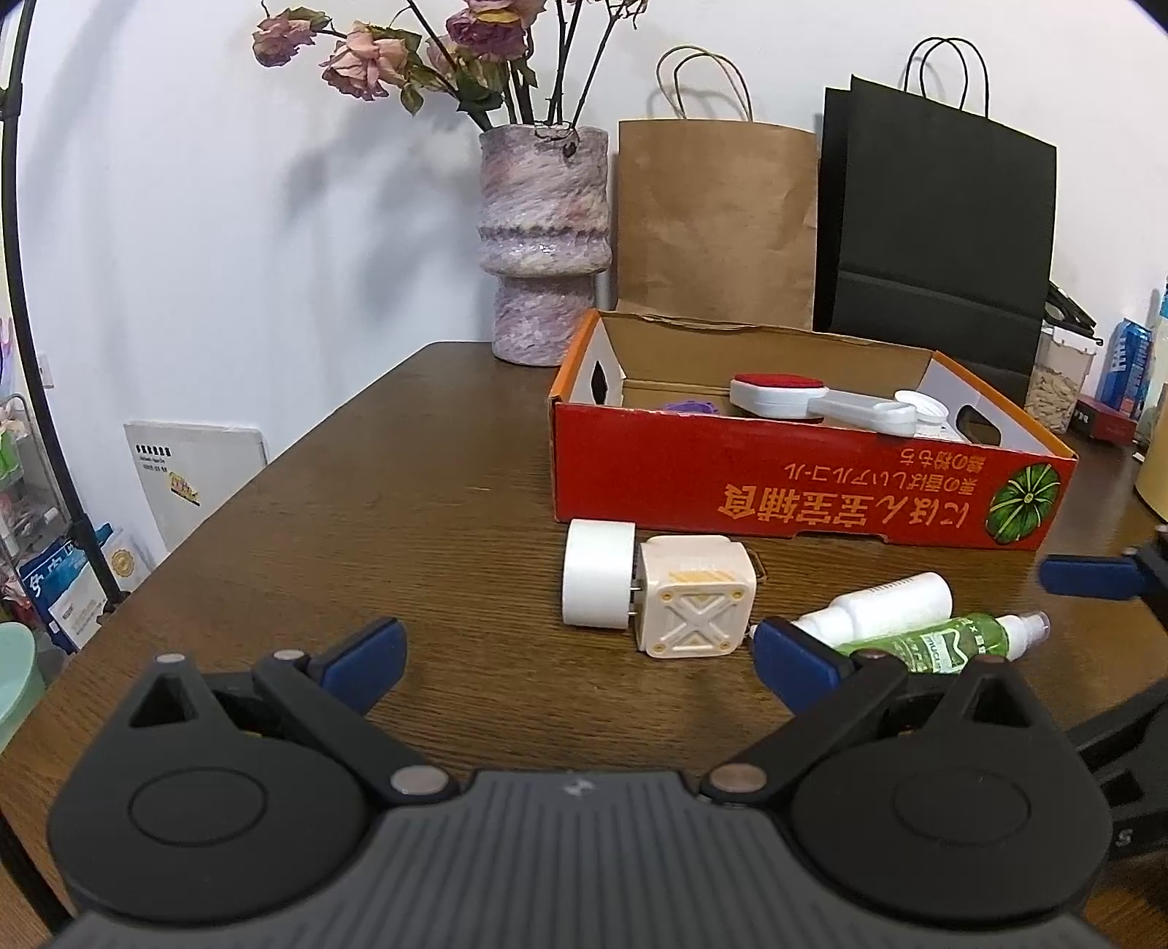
the red-topped brush vs the cream cube adapter farther:
red-topped brush
the white round plug est. width (cm):
2.6
the desk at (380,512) camera depth (cm):
30.6
length estimate for the white round plug (cm):
4.3
the red cardboard box camera distance (cm):
26.8
